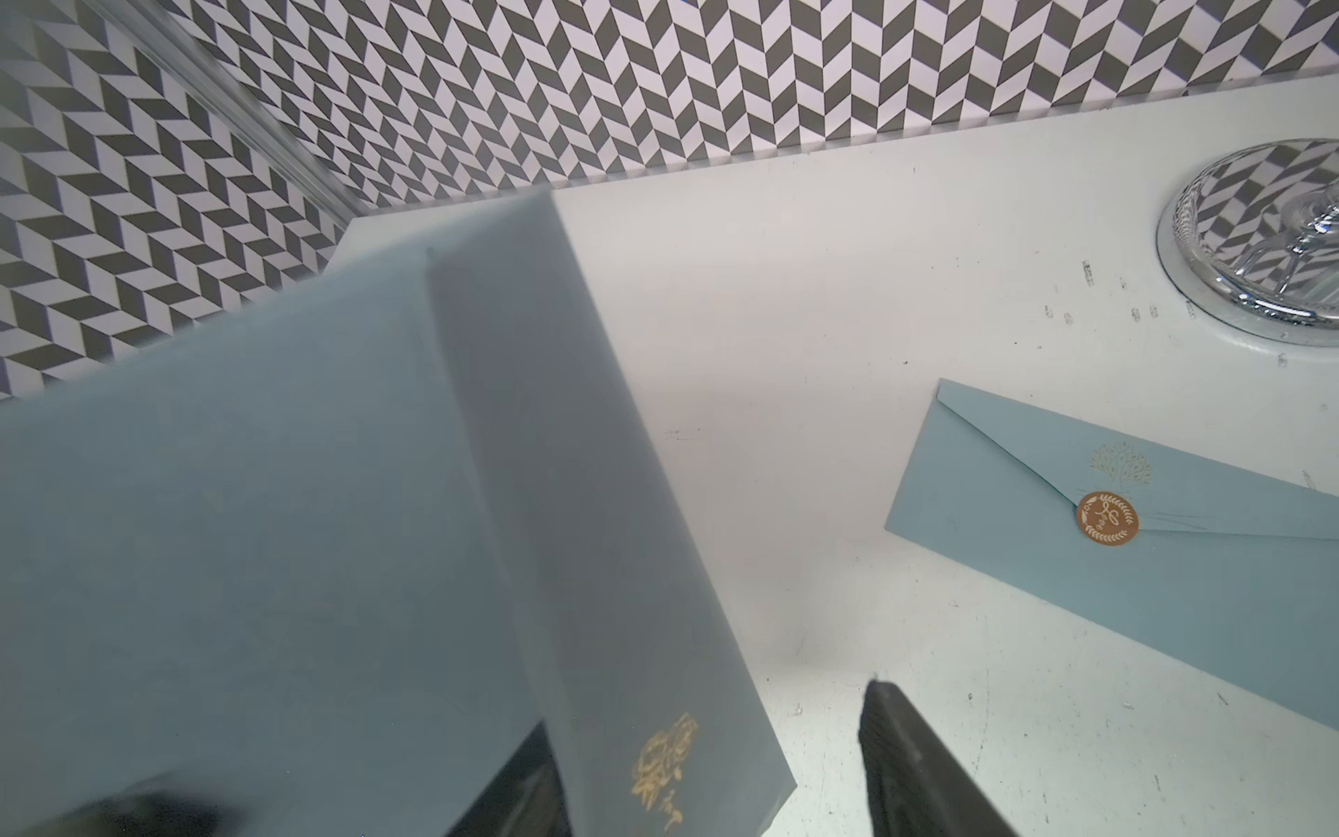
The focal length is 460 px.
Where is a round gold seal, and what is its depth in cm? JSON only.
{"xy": [1107, 517], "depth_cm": 26.7}
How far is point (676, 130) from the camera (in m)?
0.457
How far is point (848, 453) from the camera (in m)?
0.324
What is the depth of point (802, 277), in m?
0.394
